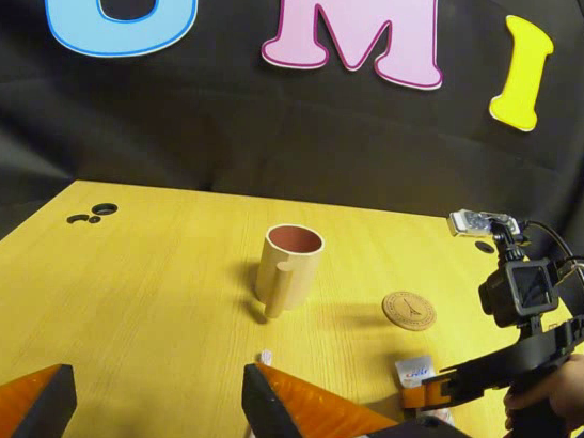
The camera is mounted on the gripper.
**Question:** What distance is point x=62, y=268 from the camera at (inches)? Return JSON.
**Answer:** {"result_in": 16.1}

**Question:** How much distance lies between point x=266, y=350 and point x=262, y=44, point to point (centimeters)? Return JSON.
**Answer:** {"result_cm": 54.5}

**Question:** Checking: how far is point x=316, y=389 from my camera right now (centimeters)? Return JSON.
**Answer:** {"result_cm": 12.9}

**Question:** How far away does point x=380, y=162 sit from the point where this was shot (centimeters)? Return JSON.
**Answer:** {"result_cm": 72.8}

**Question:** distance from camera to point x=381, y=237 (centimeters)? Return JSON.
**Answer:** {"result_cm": 68.7}

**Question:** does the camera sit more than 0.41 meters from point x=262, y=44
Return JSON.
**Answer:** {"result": true}

